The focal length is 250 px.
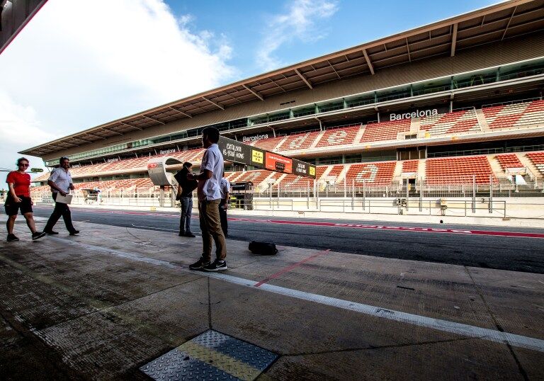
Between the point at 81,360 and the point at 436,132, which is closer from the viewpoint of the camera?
the point at 81,360

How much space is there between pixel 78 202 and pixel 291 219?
32.2 metres

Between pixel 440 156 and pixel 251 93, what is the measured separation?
22.4 meters

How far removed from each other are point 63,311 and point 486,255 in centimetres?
567

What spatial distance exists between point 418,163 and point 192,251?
76.2 ft

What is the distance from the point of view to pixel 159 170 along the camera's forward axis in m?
17.0

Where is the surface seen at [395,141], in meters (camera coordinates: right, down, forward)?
(11.24, -4.48, 22.69)

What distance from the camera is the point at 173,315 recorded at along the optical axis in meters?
1.88

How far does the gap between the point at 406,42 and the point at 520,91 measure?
10.7 metres

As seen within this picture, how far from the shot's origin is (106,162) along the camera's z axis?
5162 centimetres

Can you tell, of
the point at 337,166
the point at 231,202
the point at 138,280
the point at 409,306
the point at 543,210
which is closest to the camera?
the point at 409,306

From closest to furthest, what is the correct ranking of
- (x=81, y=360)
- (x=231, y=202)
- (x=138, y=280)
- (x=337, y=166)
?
1. (x=81, y=360)
2. (x=138, y=280)
3. (x=231, y=202)
4. (x=337, y=166)

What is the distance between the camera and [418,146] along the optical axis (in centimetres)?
2395

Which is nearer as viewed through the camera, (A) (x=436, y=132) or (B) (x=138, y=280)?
(B) (x=138, y=280)

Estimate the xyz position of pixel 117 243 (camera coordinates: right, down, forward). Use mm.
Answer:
(-2932, 1004, 4746)

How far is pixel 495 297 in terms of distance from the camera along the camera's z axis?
88.0 inches

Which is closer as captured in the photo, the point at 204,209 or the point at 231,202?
the point at 204,209

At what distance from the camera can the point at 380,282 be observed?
2635 millimetres

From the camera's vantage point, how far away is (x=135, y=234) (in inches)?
236

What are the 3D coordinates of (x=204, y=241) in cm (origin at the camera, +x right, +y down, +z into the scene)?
(-84, 63, 310)

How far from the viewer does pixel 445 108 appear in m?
24.9

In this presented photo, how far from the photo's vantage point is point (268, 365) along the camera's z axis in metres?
1.30

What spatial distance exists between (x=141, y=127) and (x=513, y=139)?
167 ft
